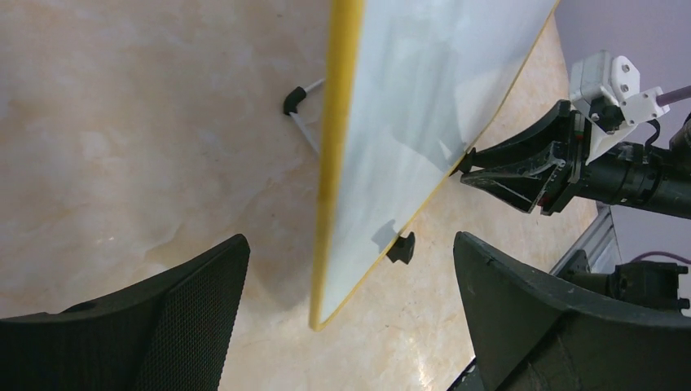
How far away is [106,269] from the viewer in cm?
19.9

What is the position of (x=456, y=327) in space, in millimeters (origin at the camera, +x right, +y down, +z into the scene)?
(120, 149, 398)

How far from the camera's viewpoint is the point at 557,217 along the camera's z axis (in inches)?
23.83

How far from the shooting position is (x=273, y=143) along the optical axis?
0.275 metres

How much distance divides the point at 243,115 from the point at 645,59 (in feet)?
2.569

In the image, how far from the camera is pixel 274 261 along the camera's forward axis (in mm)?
265

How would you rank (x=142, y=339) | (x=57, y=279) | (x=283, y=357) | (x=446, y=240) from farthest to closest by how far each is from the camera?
(x=446, y=240) → (x=283, y=357) → (x=57, y=279) → (x=142, y=339)

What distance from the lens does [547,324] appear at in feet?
0.253

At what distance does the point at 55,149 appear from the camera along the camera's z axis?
0.190 meters

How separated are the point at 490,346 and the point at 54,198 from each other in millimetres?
223

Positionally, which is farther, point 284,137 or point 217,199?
point 284,137

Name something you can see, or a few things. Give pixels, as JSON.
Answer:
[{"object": "wire stand leg", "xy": [293, 101]}]

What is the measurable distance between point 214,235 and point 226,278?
128 mm

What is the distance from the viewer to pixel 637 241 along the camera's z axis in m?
0.765

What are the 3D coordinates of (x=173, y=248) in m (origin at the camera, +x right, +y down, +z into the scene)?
(-0.113, 0.034, 0.222)

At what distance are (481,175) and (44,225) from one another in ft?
1.166

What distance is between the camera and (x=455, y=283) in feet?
1.326

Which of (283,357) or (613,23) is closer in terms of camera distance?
(283,357)
